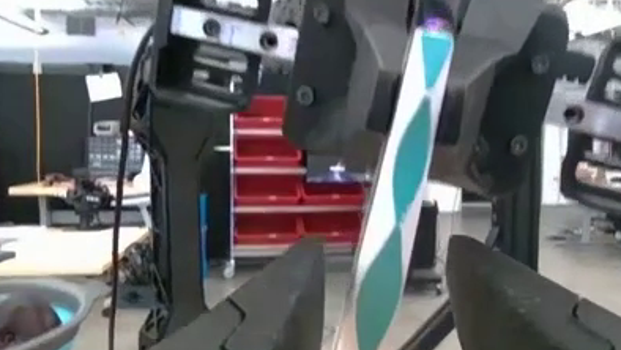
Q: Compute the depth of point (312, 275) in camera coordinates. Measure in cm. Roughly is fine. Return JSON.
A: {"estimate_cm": 9}
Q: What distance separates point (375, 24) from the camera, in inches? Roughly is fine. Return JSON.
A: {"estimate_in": 6}
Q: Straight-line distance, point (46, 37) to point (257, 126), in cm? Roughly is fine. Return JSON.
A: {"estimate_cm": 201}
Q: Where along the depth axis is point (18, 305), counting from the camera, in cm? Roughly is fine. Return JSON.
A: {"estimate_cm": 32}
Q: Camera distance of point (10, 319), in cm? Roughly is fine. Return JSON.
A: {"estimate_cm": 31}
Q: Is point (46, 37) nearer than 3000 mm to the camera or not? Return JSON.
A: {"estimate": false}
